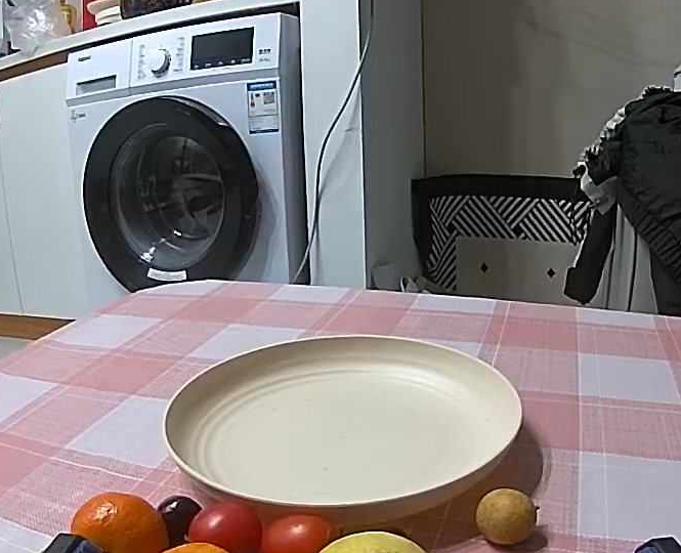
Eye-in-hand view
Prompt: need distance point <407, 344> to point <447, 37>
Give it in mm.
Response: Estimated: 1434 mm.

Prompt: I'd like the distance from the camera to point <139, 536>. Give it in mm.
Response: I'd estimate 224 mm.

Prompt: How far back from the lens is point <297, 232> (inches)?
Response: Depth: 52.3 in.

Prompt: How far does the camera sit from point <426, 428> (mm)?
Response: About 348 mm.

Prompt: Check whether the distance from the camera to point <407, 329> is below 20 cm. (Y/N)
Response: N.

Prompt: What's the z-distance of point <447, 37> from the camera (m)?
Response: The camera is 1.638 m from point <447, 37>.

